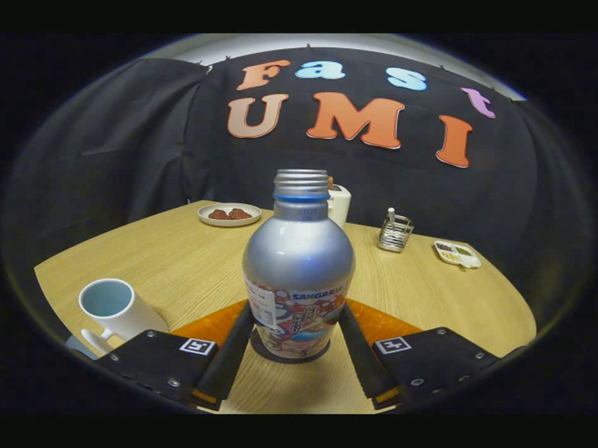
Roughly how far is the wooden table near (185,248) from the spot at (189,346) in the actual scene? I'd say 41.1 centimeters.
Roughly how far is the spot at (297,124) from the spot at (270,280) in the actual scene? I'd say 83.8 centimeters.
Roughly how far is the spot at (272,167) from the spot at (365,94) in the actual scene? I'd say 56.5 centimeters.
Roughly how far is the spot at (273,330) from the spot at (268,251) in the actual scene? I'd say 6.9 centimeters.
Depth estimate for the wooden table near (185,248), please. Looks like 41.5 centimeters.
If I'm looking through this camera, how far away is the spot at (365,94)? About 62.3 centimeters.
